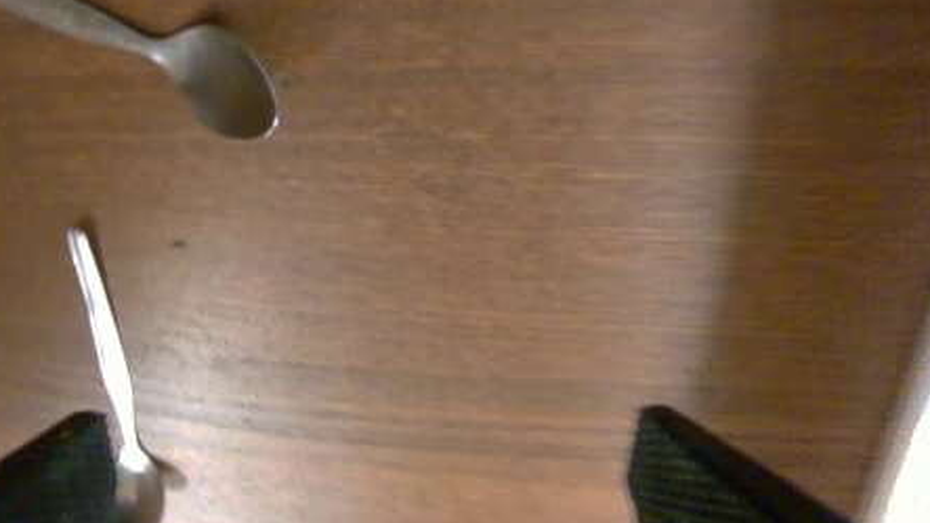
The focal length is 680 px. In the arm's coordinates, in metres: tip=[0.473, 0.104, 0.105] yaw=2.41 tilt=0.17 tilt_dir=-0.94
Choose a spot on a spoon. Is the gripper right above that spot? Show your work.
Spoon: pixel (204, 57)
Spot straight below the gripper: (442, 163)
Error right in the image: about -0.069 m
Error up in the image: about 0.028 m
Image right, in the arm's axes = (cos(yaw), sin(yaw)) = (cos(2.41), sin(2.41)) = (-0.744, 0.668)
Image up, in the arm's axes = (-sin(yaw), cos(yaw)) = (-0.668, -0.744)
Move = error right * image right + error up * image up = -0.069 * (-0.744, 0.668) + 0.028 * (-0.668, -0.744) = (0.033, -0.067) m
New position = tip + move = (0.473, 0.104) + (0.033, -0.067) = (0.506, 0.037) m
Length of the move = sqrt(0.033^2 + (-0.067)^2) = 0.075 m
Lined up (within 0.02 m)? 0.075 >= 0.02, so no
